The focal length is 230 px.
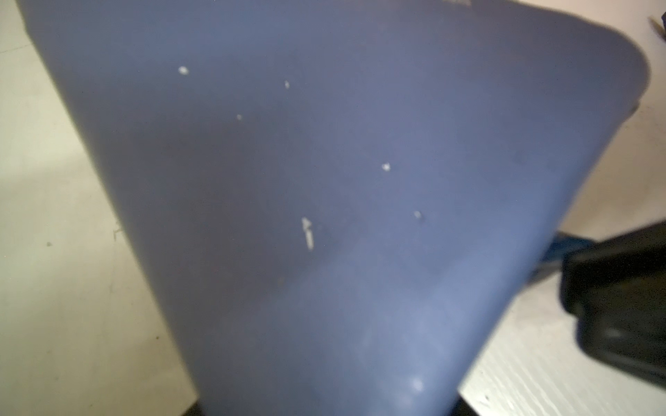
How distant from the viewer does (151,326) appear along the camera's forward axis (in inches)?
3.98

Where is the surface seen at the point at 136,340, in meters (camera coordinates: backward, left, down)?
(-0.099, 0.084, 0.053)

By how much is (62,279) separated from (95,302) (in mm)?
20

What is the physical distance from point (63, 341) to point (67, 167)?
8.7cm

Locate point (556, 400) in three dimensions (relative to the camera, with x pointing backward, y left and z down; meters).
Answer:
(-0.102, -0.099, 0.080)

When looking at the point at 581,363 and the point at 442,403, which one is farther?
the point at 581,363

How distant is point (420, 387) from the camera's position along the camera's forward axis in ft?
0.208

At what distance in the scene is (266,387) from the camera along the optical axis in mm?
74

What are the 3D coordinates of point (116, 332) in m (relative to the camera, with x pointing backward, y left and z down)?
(-0.099, 0.093, 0.050)

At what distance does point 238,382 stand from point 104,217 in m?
0.114

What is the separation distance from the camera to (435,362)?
8.4 centimetres

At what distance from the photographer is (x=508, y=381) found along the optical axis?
10.3 centimetres

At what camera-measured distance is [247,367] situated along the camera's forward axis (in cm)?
7.0

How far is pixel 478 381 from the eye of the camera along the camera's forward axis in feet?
0.337

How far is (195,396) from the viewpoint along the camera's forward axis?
0.092 m

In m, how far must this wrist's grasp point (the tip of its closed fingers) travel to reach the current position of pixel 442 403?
0.046

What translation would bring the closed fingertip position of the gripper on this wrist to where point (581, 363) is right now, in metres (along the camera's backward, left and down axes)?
(-0.015, -0.118, 0.018)

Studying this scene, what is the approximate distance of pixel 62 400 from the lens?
89 millimetres

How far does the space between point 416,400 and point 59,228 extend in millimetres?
172

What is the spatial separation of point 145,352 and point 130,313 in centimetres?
1.7

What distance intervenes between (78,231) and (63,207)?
17mm
